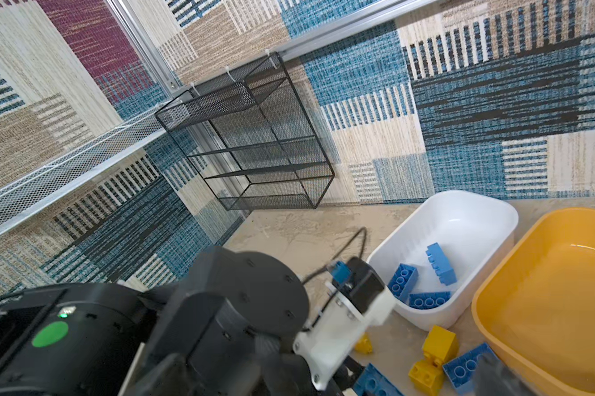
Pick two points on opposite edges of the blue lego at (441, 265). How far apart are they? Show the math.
Real size ≈ 6.8 cm
Edges: (430, 245), (451, 283)
Apparent size = √((451 - 430)² + (283 - 245)²) = 43 px
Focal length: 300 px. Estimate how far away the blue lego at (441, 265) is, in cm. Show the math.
Distance = focal length × real size / apparent size = 300 × 6.8 / 43 = 47.4 cm
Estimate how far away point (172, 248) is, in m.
0.848
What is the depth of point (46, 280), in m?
0.631
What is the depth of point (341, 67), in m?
0.614
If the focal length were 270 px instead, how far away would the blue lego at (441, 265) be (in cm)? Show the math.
Distance = focal length × real size / apparent size = 270 × 6.8 / 43 = 42.7 cm
